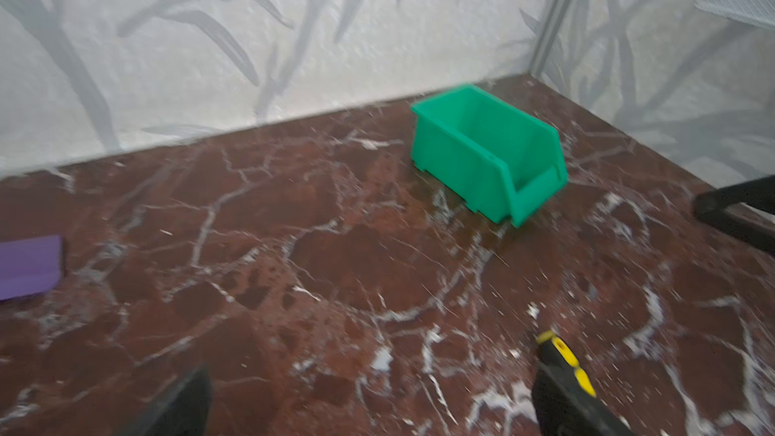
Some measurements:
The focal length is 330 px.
Does the direction the gripper faces take it within 5 centimetres of the green bin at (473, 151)?
A: Yes B: No
=> B
How far past the fingertips, in the pointing direction, is the green bin?
A: 29 centimetres B: 6 centimetres C: 13 centimetres
=> A
